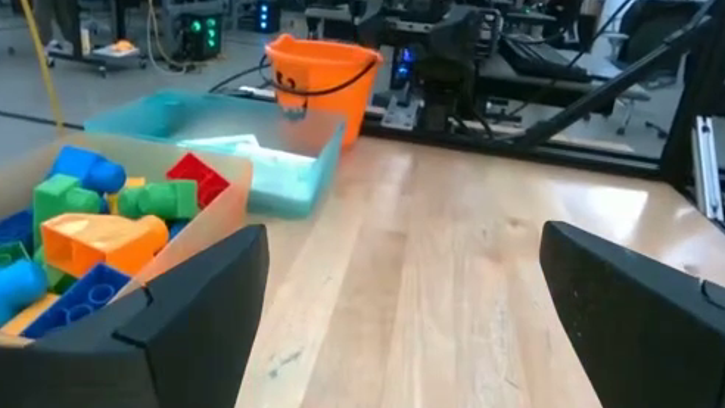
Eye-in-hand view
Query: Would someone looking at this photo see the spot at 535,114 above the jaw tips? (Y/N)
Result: Y.
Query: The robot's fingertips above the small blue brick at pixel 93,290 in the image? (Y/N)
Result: Y.
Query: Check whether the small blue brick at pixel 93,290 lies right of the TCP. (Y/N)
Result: N.
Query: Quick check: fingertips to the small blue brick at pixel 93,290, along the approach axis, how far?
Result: 5.2 in.
